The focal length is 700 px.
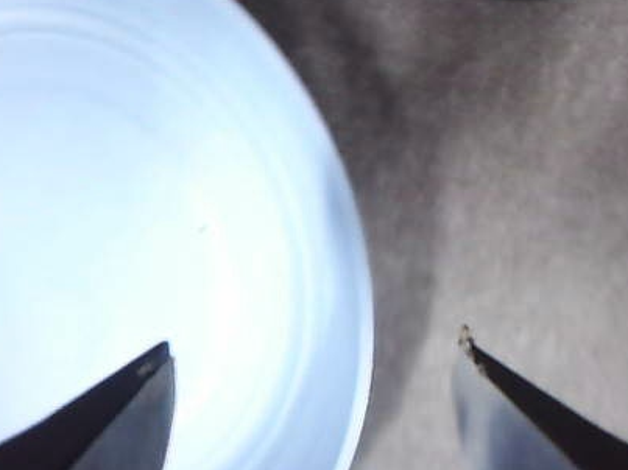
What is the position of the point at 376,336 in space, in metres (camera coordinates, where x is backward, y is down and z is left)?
(-0.185, 0.027, -0.016)

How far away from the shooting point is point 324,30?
174mm

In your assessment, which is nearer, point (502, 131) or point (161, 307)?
point (502, 131)

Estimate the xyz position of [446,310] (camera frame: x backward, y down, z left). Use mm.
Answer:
(-180, 19, -34)

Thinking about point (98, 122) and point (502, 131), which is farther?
point (98, 122)

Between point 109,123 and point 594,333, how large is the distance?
137mm

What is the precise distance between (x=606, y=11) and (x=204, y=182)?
0.349 feet

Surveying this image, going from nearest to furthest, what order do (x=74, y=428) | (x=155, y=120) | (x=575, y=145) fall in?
(x=74, y=428), (x=575, y=145), (x=155, y=120)

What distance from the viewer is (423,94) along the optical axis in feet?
0.561

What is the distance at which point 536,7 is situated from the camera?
16.2 centimetres

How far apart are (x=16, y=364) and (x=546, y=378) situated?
0.499 feet

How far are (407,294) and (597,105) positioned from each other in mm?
64

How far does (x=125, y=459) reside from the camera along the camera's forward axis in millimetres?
104

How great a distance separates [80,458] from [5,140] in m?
0.138

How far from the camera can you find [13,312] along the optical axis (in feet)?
0.689

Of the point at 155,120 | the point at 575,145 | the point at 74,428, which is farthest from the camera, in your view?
the point at 155,120

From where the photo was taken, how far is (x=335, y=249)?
18.3 centimetres

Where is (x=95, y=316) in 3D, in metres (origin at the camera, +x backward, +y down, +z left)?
(-0.204, 0.024, 0.063)

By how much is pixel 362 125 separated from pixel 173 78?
0.052m

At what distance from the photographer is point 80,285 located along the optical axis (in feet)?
0.666

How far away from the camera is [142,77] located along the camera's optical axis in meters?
0.187

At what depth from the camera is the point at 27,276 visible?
0.207 m
